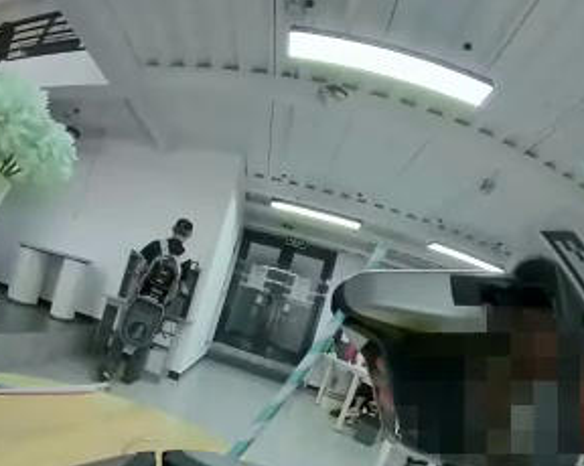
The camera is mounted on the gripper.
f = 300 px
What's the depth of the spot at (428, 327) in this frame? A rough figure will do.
7 inches

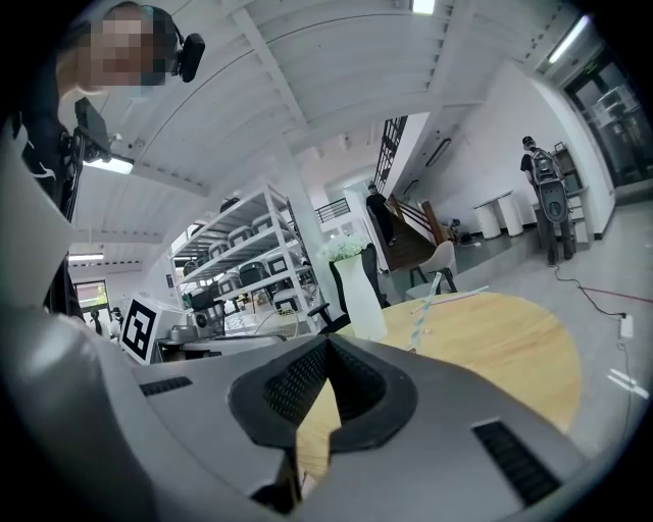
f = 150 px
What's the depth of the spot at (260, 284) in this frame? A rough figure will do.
57 inches

